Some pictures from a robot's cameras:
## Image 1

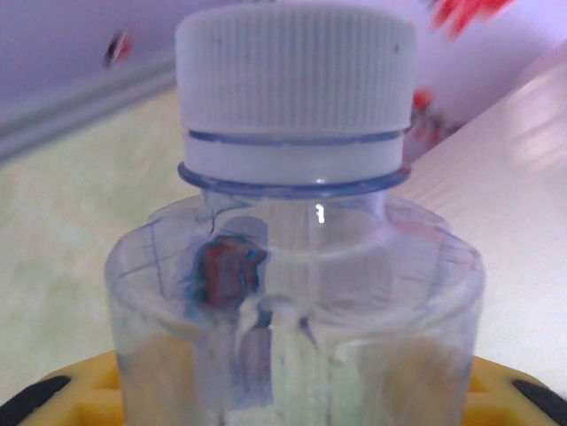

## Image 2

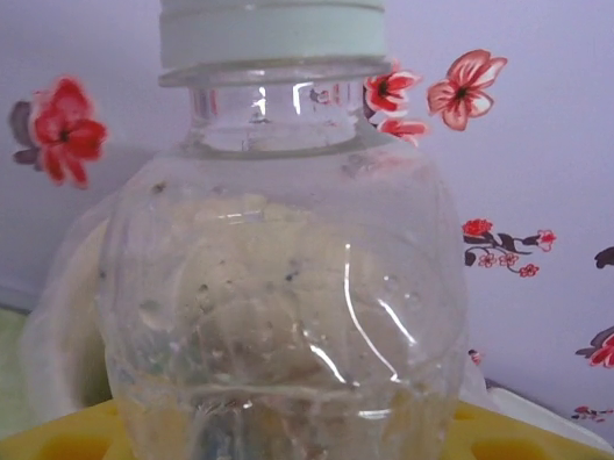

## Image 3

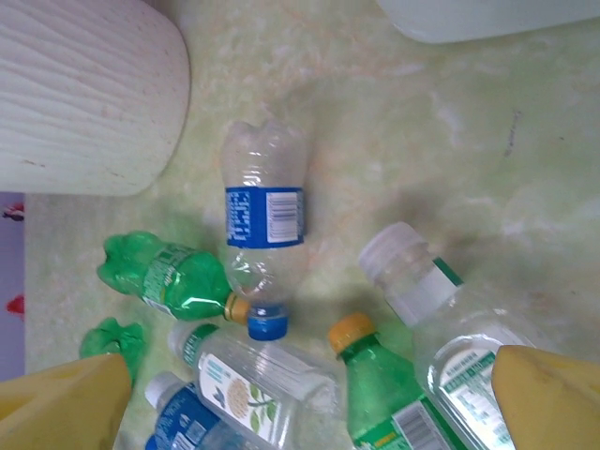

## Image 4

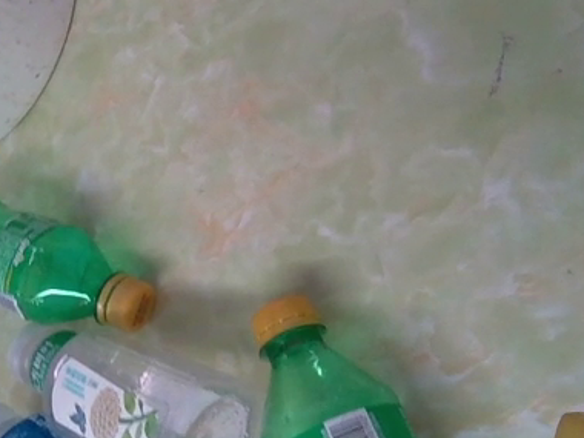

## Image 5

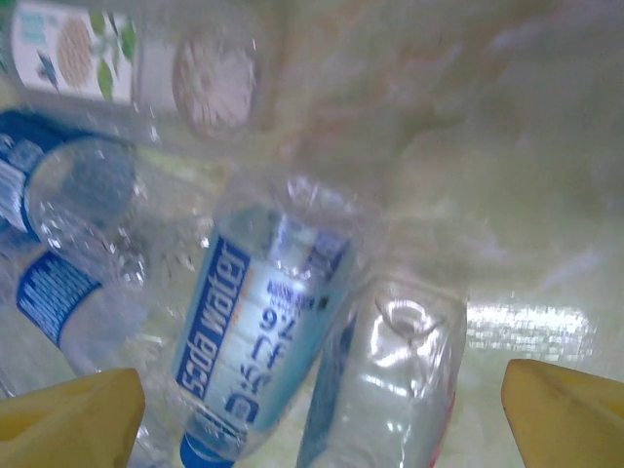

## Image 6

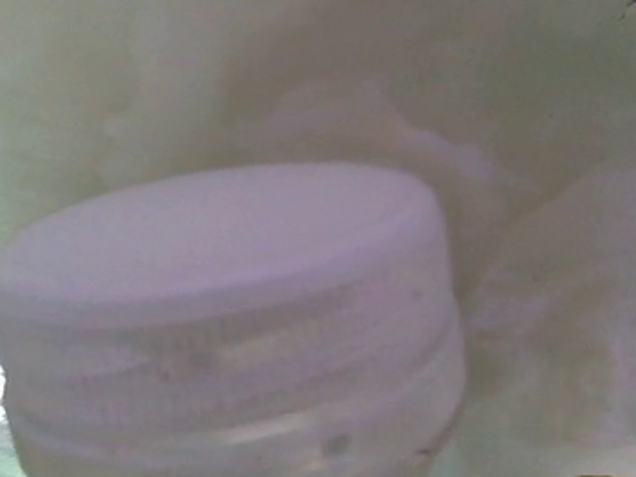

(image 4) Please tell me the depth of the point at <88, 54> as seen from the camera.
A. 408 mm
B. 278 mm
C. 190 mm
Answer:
A.
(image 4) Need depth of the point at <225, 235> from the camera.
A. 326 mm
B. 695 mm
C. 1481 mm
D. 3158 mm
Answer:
A.
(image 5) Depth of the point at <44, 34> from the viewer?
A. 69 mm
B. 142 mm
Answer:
B.
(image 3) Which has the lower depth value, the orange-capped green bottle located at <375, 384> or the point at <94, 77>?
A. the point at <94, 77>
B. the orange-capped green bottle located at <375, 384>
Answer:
B.
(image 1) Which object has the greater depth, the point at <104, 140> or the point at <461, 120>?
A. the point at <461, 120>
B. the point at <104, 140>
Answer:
A.
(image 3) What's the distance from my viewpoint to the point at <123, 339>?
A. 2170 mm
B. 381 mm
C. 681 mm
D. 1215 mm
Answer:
B.
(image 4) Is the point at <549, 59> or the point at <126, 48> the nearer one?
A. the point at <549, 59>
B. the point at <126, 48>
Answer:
A.
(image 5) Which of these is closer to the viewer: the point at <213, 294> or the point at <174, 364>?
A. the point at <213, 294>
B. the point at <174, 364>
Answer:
A.
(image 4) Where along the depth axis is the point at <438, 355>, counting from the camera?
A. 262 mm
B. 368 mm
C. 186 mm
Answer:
A.
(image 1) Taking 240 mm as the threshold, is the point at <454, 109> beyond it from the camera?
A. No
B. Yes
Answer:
B.
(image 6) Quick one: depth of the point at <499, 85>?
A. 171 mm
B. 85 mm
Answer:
B.
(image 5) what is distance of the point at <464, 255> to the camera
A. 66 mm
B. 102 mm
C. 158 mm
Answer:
C.
